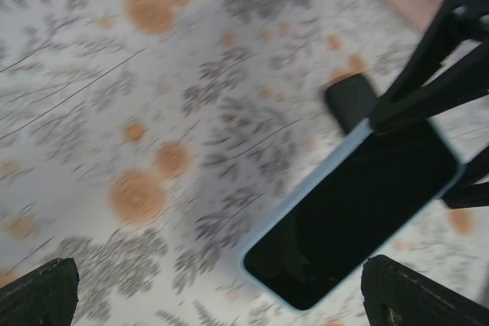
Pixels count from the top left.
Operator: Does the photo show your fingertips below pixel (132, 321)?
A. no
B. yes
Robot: A.
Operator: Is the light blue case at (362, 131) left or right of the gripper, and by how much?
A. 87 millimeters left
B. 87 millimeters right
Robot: B.
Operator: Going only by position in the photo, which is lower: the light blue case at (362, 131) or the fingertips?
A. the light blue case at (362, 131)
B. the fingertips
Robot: B.
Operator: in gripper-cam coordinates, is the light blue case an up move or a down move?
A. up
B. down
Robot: A.
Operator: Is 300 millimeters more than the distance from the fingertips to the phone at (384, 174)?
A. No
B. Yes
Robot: B.
